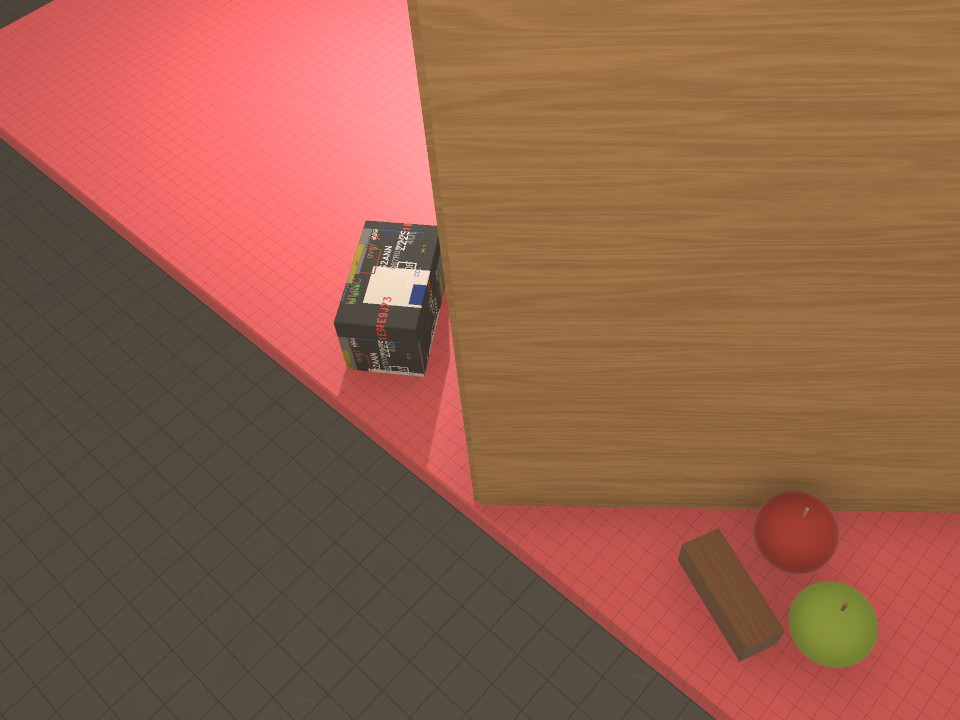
Input: Tell me the distance from the viewpoint to the block near (730, 594). [centimeters]
Output: 69.1
Input: Is the camera closer to the spot at (503, 583) than to the box near (391, 299)? (Y/N)
Output: N
Input: What is the true 3D distance from the spot at (670, 313) to the box near (391, 299)? [centimeters]
Output: 32.5
Input: How far is the spot at (883, 301) to the block near (730, 594)? [centimeters]
Output: 26.0
Input: which of the spot at (616, 550) and the spot at (883, 301) does the camera see from farther away
Output: spot at (616, 550)
Input: Depth of the spot at (66, 481) minus depth of the spot at (450, 436)? [centimeters]
Output: 83.5
Input: Find the depth of the spot at (437, 307). [centimeters]
Output: 89.0
Input: Find the distance between the spot at (670, 313) and the camera. [centimeters]
Output: 56.2
